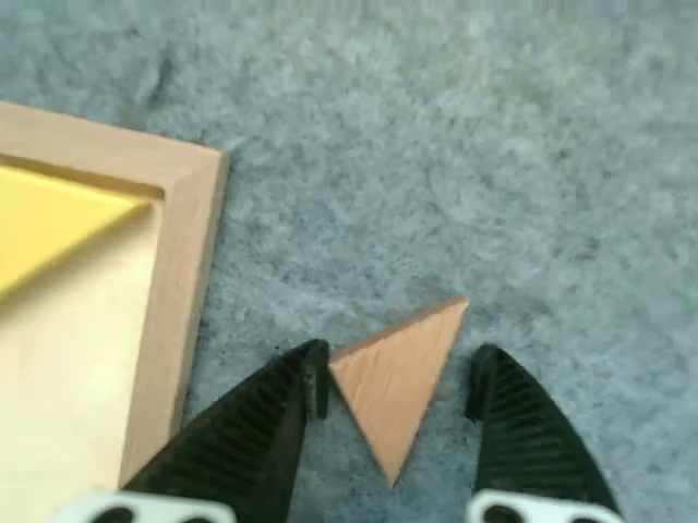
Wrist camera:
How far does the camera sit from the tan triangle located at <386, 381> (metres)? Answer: 0.104 metres
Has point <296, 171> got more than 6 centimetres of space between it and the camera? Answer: yes
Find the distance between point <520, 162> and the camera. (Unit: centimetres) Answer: 10.3 centimetres
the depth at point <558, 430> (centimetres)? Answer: 8.9 centimetres
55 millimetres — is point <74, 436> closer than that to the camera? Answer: no
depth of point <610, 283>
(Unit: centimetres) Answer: 10.8 centimetres
